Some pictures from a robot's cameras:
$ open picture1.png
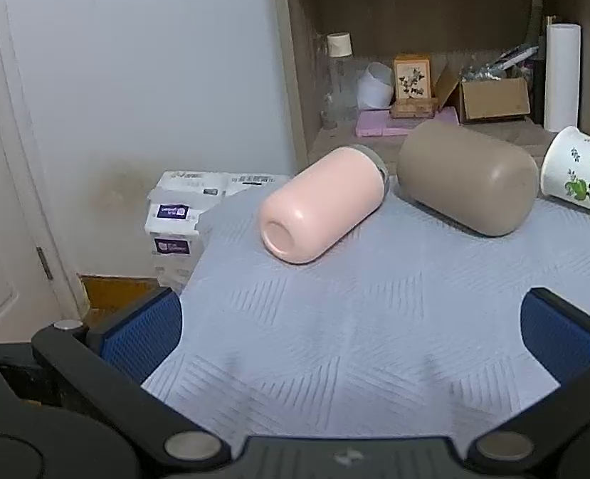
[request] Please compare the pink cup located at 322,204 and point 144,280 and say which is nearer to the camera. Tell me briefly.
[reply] The pink cup located at 322,204.
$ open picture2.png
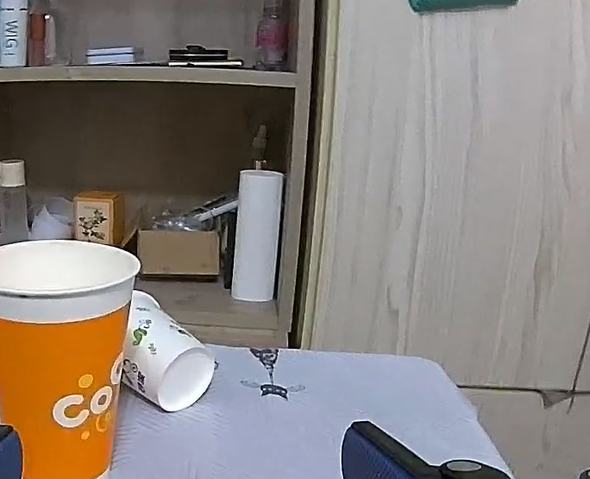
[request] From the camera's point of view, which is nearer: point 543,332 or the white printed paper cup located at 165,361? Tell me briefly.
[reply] The white printed paper cup located at 165,361.
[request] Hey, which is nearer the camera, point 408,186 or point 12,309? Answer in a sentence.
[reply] The closer one is point 12,309.
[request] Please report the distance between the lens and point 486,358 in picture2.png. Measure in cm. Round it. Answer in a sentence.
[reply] That's 80 cm.
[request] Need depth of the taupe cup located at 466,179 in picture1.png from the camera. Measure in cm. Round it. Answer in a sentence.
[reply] It's 39 cm away.
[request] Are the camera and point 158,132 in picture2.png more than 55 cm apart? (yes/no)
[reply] yes
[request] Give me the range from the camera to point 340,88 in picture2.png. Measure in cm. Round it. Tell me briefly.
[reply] 70 cm, roughly.
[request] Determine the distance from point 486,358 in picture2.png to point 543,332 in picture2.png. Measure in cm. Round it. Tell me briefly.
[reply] Approximately 9 cm.
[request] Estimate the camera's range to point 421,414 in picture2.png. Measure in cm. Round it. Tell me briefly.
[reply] Roughly 47 cm from the viewpoint.
